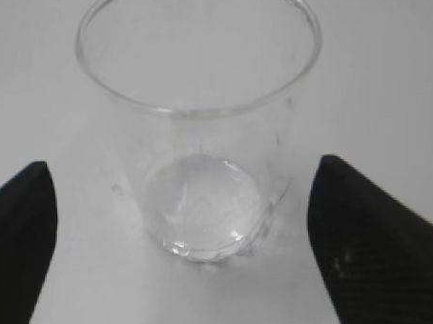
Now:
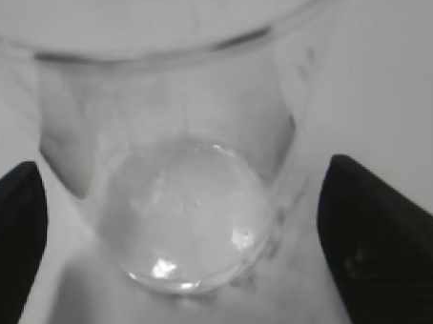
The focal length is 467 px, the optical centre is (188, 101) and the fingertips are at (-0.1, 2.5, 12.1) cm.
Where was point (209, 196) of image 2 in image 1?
[219, 196]
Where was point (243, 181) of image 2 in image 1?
[243, 186]
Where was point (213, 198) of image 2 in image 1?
[221, 197]
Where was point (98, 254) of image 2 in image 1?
[141, 230]
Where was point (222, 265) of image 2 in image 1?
[230, 241]
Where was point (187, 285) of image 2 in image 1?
[205, 254]
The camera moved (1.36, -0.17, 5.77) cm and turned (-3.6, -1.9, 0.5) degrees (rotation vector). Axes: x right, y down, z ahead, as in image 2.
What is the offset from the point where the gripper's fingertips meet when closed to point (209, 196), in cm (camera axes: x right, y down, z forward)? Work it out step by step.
Match in image 1: (219, 196)
Lens distortion: small
With the camera's turn undone = (219, 196) rotated by (3.6, 1.9, -0.5) degrees = (235, 166)
Disparity in y = 166 − 196 = -30 px
Pixels from centre = 166 − 101 = 65 px
Depth = (focal length × move down − pixels from centre × move ahead) ÷ disparity = (467 × (-0.17) − 65 × 5.77) ÷ (-30) = (-79.39 − 375.05) ÷ (-30) = -454.44 ÷ (-30) = 15.1 cm
Right of the camera = (x − centre x) × depth ÷ focal length = (209 − 188) × 15.1 ÷ 467 = 0.7 cm
Down from the camera = (y − centre y) × depth ÷ focal length = (196 − 101) × 15.1 ÷ 467 = 3.1 cm
From the fingertips = (right, down, depth) − fingertips = (0.7, 3.1, 15.1) − (-0.1, 2.5, 12.1) = (0.8, 0.6, 3.0) cm
If I closed now, would that point be between the fingertips? no
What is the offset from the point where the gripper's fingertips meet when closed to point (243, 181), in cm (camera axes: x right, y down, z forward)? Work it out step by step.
Match in image 1: (243, 186)
Lens distortion: small
With the camera's turn undone = (243, 186) rotated by (3.6, 1.9, -0.5) degrees = (259, 156)
Disparity in y = 156 − 181 = -25 px
Pixels from centre = 156 − 101 = 55 px
Depth = (focal length × move down − pixels from centre × move ahead) ÷ disparity = (467 × (-0.17) − 55 × 5.77) ÷ (-25) = (-79.39 − 317.35) ÷ (-25) = -396.74 ÷ (-25) = 15.9 cm
Right of the camera = (x − centre x) × depth ÷ focal length = (243 − 188) × 15.9 ÷ 467 = 1.9 cm
Down from the camera = (y − centre y) × depth ÷ focal length = (181 − 101) × 15.9 ÷ 467 = 2.7 cm
From the fingertips = (right, down, depth) − fingertips = (1.9, 2.7, 15.9) − (-0.1, 2.5, 12.1) = (2.0, 0.2, 3.8) cm
If I closed now, would that point be between the fingertips? no
